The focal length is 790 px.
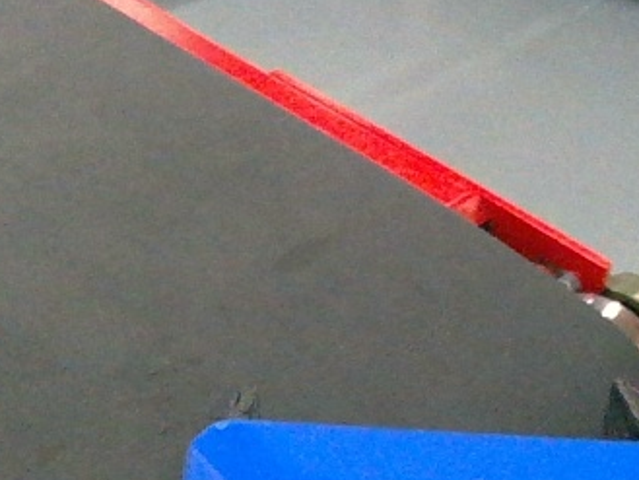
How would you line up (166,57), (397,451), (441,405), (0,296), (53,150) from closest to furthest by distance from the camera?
(397,451)
(441,405)
(0,296)
(53,150)
(166,57)

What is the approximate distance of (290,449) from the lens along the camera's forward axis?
6.5cm

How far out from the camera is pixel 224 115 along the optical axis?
0.61m

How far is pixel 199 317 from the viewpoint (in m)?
0.44

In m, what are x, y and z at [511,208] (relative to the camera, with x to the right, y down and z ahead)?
(0.128, -0.021, 0.519)

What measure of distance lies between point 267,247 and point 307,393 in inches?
4.66

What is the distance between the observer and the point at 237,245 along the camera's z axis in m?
0.49

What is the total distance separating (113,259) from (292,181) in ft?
0.43

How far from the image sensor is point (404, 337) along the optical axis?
1.401ft

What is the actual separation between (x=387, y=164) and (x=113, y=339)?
23.3 centimetres

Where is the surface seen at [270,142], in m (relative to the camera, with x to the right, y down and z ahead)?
(-0.035, -0.071, 0.580)

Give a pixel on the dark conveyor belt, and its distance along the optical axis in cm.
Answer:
(16, 193), 53.7 cm

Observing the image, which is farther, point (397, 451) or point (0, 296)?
point (0, 296)

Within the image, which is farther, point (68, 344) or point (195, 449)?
point (68, 344)

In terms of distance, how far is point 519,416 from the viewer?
1.281 ft

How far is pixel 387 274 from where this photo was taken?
466 mm

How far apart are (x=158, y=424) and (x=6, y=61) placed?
435mm

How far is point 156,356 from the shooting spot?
1.373 feet
